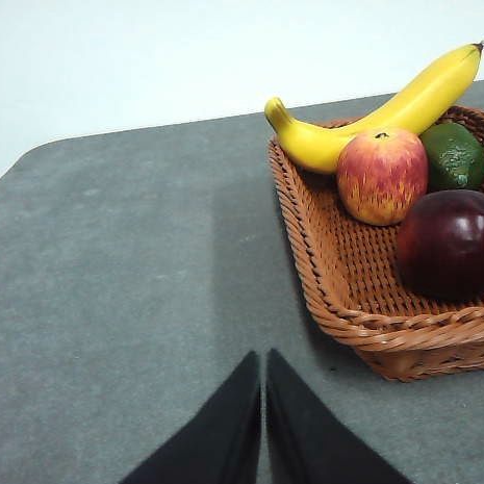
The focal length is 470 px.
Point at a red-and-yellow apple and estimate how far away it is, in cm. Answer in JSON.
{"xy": [381, 175], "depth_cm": 34.1}
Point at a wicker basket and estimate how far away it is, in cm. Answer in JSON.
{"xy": [412, 329], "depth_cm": 20.8}
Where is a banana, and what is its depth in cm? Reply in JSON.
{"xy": [381, 110], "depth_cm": 41.3}
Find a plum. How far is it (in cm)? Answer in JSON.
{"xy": [452, 243], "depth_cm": 26.7}
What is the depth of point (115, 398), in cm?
27.1
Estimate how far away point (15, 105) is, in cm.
66.2
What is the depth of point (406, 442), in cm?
22.8
